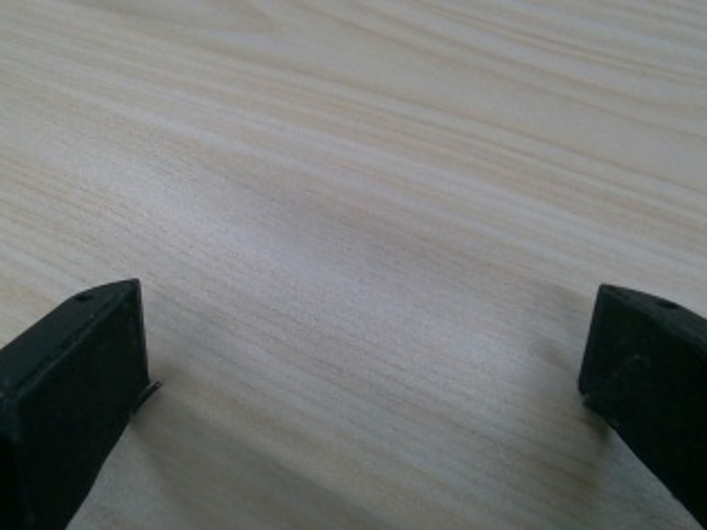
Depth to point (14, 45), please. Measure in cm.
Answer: 13.9
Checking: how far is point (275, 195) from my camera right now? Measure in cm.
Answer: 12.0
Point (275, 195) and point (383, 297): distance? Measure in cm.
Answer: 3.8
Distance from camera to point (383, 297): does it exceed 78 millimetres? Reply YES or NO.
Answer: YES
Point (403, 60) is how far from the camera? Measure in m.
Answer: 0.145
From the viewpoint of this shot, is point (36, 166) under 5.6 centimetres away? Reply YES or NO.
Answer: NO
